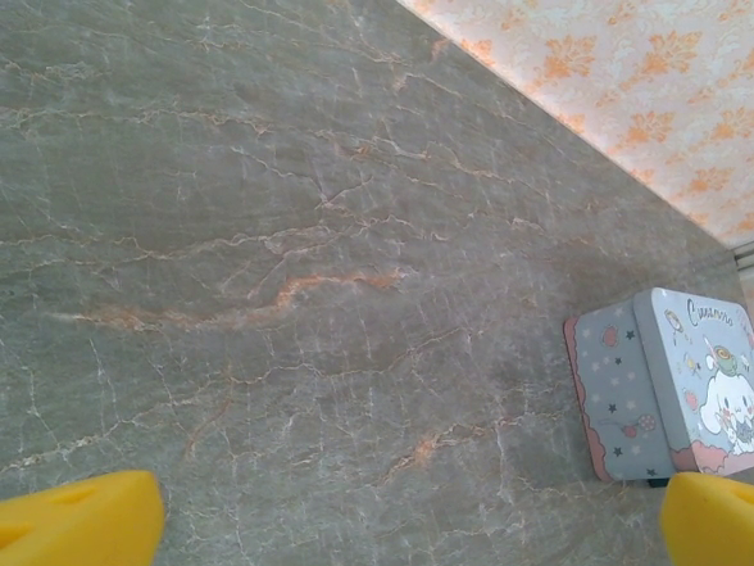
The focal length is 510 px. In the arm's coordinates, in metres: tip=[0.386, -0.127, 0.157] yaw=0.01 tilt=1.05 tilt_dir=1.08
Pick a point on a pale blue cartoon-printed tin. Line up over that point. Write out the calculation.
Pale blue cartoon-printed tin: at (673, 388)
Going straight down, the gripper lands at: (180, 514)
Gap right in the picture ~ 0.270 m
Gap up in the picture ~ 0.075 m
Picture right, in the arm's axes = (cos(yaw), sin(yaw)) = (cos(0.01), sin(0.01)) = (1.000, 0.010)
Picture up, in the arm's axes = (-sin(yaw), cos(yaw)) = (-0.010, 1.000)
Move = gap right * picture right + gap up * picture up = 0.270 * (1.000, 0.010) + 0.075 * (-0.010, 1.000) = (0.269, 0.078) m
Target = tip + move = (0.386, -0.127) + (0.269, 0.078) = (0.655, -0.049) m
Distance to move = sqrt(0.269**2 + 0.078**2) = 0.280 m
Lined up already (within 0.02 m)? 0.280 >= 0.02, so no
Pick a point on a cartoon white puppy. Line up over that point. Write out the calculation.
Cartoon white puppy: at (734, 410)
Going straight down, the gripper lands at: (180, 514)
Gap right in the picture ~ 0.355 m
Gap up in the picture ~ 0.071 m
Picture right, in the arm's axes = (cos(yaw), sin(yaw)) = (cos(0.01), sin(0.01)) = (1.000, 0.010)
Picture up, in the arm's axes = (-sin(yaw), cos(yaw)) = (-0.010, 1.000)
Move = gap right * picture right + gap up * picture up = 0.355 * (1.000, 0.010) + 0.071 * (-0.010, 1.000) = (0.354, 0.075) m
Target = tip + move = (0.386, -0.127) + (0.354, 0.075) = (0.740, -0.052) m
Distance to move = sqrt(0.354**2 + 0.075**2) = 0.362 m
Lined up already (within 0.02 m)? 0.362 >= 0.02, so no
